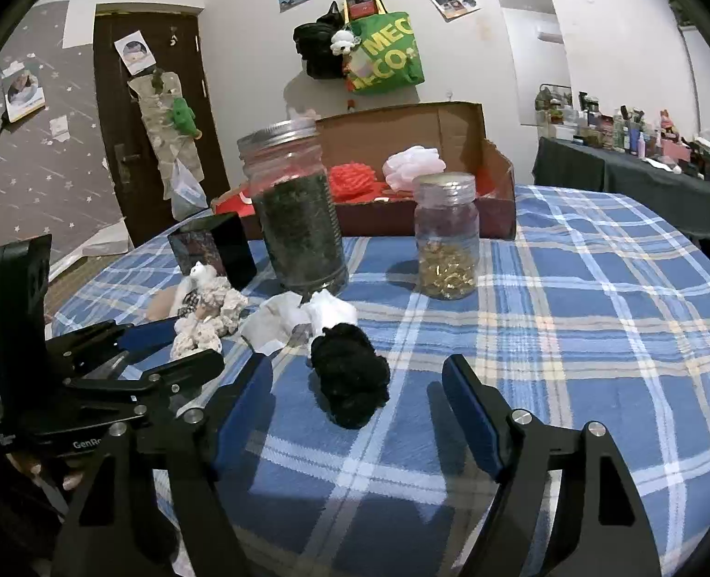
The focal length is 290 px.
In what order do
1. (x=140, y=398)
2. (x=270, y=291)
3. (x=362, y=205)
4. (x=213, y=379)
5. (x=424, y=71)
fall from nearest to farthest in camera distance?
(x=140, y=398) → (x=213, y=379) → (x=270, y=291) → (x=362, y=205) → (x=424, y=71)

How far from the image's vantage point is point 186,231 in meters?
0.22

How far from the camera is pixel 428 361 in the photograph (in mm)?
143

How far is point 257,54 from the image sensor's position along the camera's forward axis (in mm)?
1152

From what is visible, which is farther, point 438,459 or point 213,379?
point 213,379

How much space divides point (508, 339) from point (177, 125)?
1.74 m

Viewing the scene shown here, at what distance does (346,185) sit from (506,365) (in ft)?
1.12

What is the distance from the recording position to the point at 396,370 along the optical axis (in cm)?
14.2

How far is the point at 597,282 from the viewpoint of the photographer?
161 mm

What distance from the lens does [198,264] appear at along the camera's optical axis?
0.23 m

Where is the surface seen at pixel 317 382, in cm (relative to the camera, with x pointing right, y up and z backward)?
(-2.0, -5.0, -14.4)

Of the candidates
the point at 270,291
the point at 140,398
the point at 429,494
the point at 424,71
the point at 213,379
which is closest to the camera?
the point at 429,494

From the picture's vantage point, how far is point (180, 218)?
4.318ft

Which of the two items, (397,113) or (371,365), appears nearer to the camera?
(371,365)

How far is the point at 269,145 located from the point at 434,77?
4.322ft

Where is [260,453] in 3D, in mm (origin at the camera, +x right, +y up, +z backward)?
(-43, -76, -110)

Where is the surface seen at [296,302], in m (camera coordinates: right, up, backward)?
(-0.038, -0.009, -0.183)

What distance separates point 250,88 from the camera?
4.237 ft

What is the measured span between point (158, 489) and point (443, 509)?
0.13 m

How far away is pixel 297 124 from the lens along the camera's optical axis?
0.15 m

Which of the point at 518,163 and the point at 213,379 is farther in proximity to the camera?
the point at 518,163

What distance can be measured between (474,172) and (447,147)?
6.3 cm

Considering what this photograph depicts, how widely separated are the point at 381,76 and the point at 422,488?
129.4 centimetres
